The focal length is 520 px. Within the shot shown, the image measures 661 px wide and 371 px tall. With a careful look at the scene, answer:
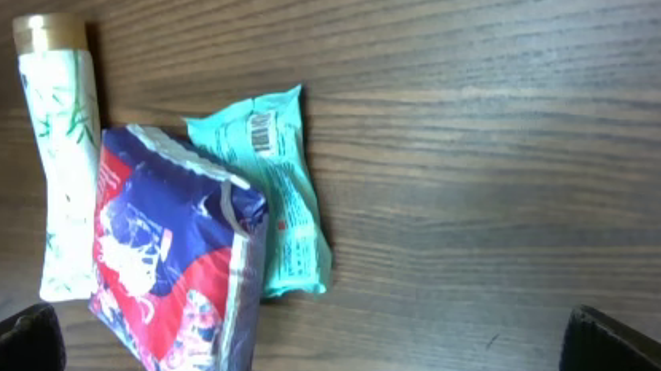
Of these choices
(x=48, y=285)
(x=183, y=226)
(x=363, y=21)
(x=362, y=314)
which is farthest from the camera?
(x=48, y=285)

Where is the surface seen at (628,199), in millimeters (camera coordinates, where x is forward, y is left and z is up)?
(265, -149, -7)

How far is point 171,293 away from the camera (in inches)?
10.39

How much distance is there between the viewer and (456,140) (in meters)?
0.291

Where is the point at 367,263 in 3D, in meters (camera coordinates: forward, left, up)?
(0.321, -0.022, -0.047)

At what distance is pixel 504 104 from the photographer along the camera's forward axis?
0.915 feet

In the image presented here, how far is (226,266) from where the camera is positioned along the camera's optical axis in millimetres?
257

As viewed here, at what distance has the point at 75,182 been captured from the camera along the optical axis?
14.18 inches

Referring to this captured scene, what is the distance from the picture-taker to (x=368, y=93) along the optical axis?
30.5cm

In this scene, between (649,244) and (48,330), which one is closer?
(48,330)

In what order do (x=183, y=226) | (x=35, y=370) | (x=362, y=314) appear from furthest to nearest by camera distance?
(x=362, y=314)
(x=183, y=226)
(x=35, y=370)

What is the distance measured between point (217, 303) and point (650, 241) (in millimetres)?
217

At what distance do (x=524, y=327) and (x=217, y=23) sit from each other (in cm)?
26.3

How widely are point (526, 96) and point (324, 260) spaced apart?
0.483 ft

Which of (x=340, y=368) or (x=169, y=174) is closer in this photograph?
(x=169, y=174)

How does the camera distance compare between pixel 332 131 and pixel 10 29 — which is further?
pixel 10 29

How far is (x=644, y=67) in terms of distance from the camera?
0.253 metres

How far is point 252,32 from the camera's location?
32.6 centimetres

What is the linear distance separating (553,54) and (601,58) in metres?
0.022

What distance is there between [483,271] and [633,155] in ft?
0.318

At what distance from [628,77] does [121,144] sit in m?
0.276

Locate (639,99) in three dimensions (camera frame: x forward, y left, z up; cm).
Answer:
(25.6, -15.2, 4.3)

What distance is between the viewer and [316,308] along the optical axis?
1.109 ft
